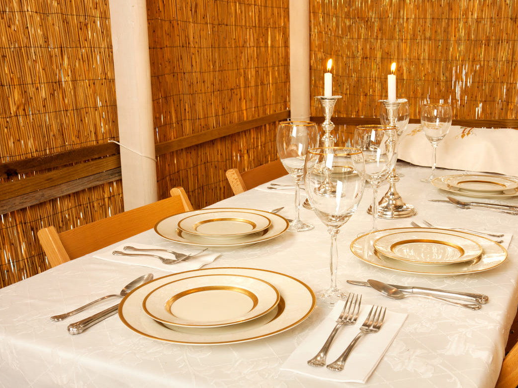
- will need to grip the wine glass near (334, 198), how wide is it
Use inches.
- 2.9 inches
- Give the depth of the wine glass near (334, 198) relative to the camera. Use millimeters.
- 1188 millimeters
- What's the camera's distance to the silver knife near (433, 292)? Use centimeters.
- 128.1 centimeters
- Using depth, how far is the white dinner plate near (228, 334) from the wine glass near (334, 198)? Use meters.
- 0.240 meters
